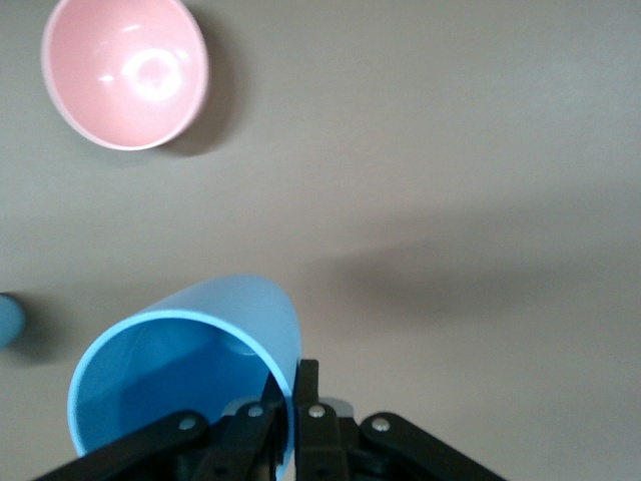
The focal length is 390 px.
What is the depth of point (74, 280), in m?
0.411
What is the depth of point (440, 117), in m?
0.360
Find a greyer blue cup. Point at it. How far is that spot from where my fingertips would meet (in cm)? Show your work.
Where the fingertips would meet: at (297, 383), depth ≈ 16.4 cm
Greyer blue cup: at (201, 351), depth ≈ 21.3 cm
Ahead = object depth − fingertip depth = 21.3 − 16.4 = 4.9 cm
Right of the fingertips ≈ -5.6 cm
Down from the fingertips ≈ 0.0 cm
Total distance = √(ahead² + right² + down²) = √(4.9² + (-5.6)² + 0.0²) = 7.4 cm
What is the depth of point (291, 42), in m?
0.354
